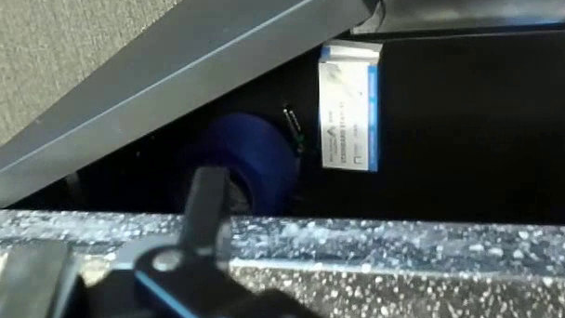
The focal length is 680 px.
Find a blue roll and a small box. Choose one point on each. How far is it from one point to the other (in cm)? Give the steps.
Blue roll: at (266, 160), depth ~ 66.3 cm
Small box: at (348, 108), depth ~ 64.4 cm
Gap in the image plane ~ 9.4 cm
Depth gap = 66.3 - 64.4 = 1.9 cm
Straight-line distance = sqrt(gap in the image plane**2 + depth gap**2) = sqrt(9.4**2 + 1.9**2) = 9.6 cm
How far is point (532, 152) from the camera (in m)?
0.650
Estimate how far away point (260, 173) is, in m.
0.651
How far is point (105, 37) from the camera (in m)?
1.313
